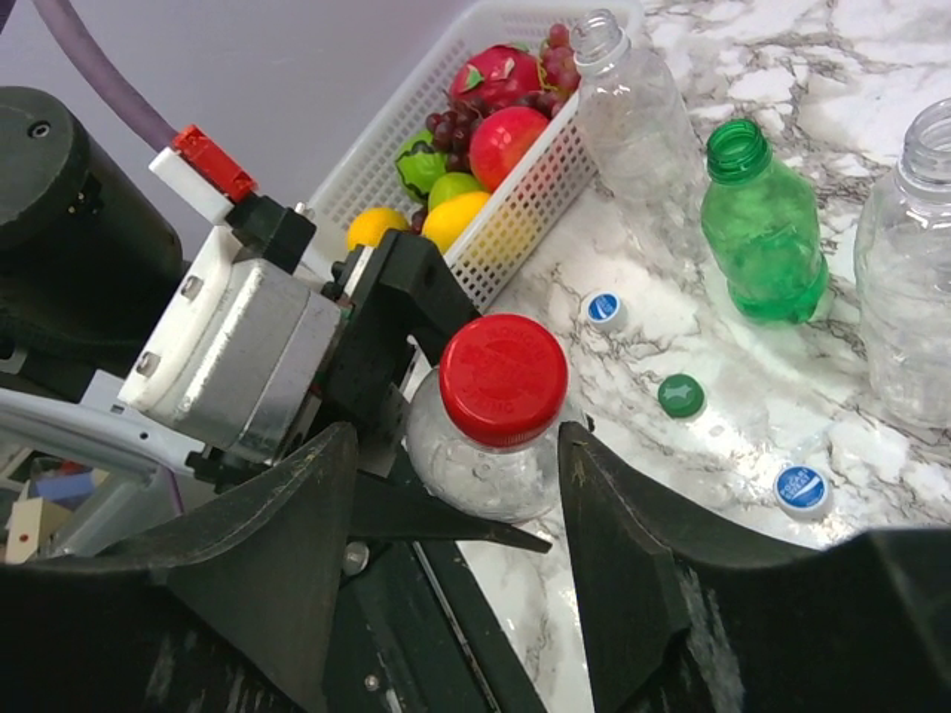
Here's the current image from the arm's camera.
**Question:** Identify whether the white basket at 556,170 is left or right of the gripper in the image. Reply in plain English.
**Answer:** Easy: right.

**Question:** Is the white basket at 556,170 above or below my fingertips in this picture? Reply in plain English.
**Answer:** The white basket at 556,170 appears above the fingertips in the picture.

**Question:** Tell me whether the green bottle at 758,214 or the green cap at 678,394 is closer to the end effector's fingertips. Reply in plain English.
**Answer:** That would be the green bottle.

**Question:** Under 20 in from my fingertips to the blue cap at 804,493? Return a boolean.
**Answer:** True

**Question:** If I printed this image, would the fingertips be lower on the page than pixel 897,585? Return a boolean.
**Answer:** False.

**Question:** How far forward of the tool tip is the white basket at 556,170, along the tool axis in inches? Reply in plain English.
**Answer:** About 14.8 in along the axis.

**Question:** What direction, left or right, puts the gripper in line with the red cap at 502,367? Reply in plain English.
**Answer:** The red cap at 502,367? right.

